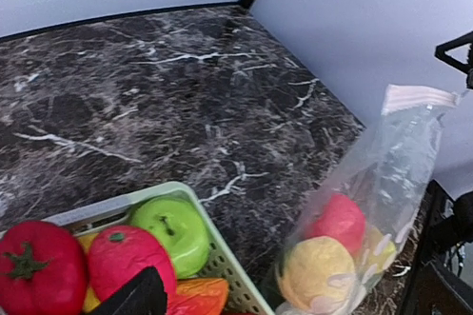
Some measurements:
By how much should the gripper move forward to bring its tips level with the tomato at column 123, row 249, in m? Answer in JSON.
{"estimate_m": 0.066}
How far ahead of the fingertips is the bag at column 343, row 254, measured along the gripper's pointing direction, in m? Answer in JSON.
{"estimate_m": 0.144}
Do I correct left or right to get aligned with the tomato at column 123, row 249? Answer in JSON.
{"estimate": "left"}
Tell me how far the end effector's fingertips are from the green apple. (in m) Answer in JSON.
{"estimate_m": 0.197}
